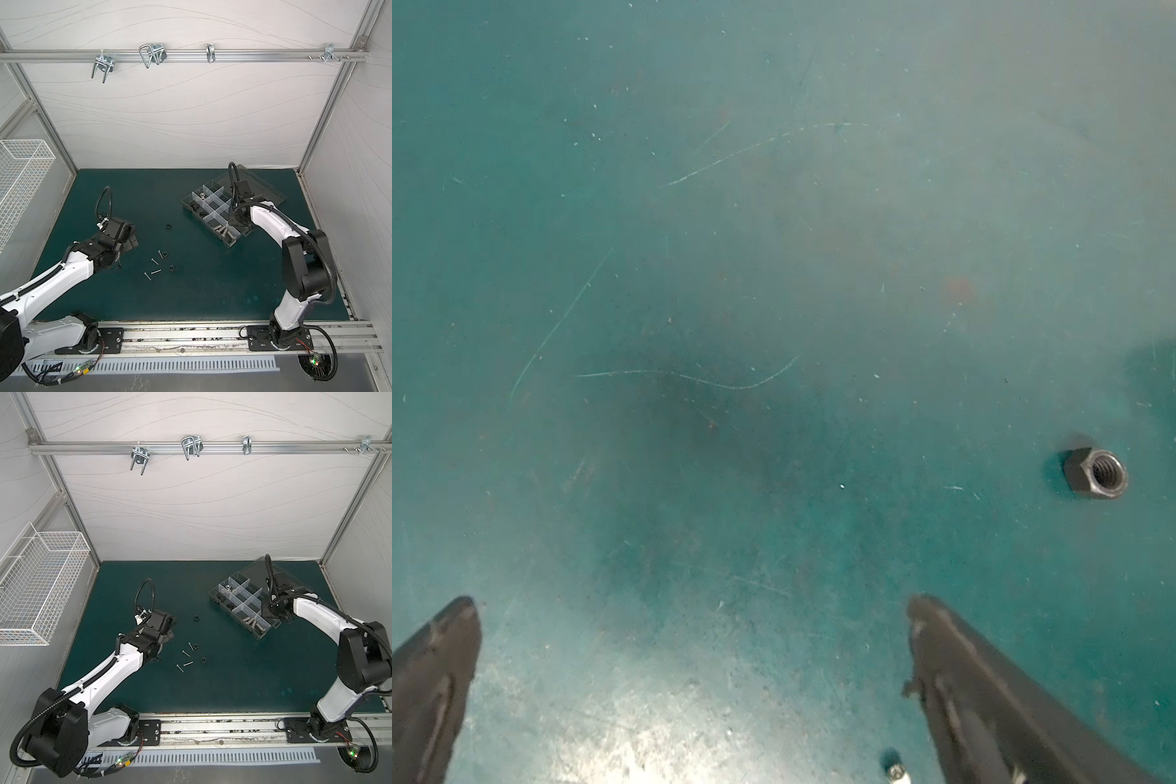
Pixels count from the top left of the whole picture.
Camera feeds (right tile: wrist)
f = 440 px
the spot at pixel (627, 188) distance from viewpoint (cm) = 22.1
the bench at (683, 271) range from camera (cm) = 21.8
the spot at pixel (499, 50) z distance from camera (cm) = 22.0
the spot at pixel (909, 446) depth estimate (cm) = 22.8
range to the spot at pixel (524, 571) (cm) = 16.7
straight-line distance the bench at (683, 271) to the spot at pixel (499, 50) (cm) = 16.8
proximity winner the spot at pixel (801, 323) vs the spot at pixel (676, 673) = spot at pixel (676, 673)
